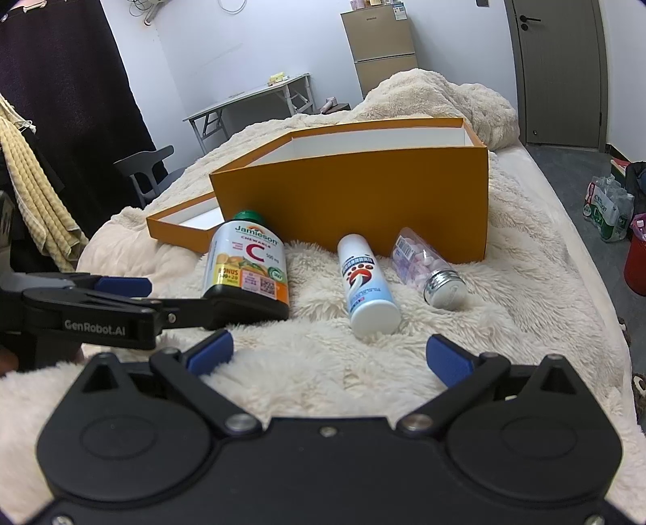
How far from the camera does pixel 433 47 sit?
158.7cm

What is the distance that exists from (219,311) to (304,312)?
0.069 meters

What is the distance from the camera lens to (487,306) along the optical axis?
0.207 meters

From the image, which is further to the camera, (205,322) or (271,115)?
(271,115)

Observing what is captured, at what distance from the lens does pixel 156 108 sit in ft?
6.917

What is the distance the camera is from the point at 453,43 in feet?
4.978

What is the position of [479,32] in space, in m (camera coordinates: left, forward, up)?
(-1.024, 1.389, 1.584)

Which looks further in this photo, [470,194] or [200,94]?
[200,94]

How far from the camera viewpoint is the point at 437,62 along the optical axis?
5.445 feet

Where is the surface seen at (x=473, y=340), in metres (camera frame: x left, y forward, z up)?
(-0.095, 0.176, -0.053)

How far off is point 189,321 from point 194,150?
2.860 meters

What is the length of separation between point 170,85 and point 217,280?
304.7 centimetres

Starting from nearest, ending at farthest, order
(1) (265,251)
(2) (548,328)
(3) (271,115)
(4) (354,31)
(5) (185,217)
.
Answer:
(2) (548,328) → (1) (265,251) → (5) (185,217) → (4) (354,31) → (3) (271,115)

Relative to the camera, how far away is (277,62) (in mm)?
2001

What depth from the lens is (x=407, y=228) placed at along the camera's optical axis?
263 mm

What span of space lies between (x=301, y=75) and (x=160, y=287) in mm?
2074

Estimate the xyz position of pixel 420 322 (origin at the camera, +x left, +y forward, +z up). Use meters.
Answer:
(-0.063, 0.200, -0.044)

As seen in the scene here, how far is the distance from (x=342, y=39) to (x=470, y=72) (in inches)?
38.13

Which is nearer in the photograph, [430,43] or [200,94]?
[430,43]

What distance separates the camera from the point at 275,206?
0.299 metres

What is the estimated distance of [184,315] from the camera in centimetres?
18.8

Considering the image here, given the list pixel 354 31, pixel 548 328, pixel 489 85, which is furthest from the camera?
pixel 489 85

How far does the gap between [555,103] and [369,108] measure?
6.260 ft
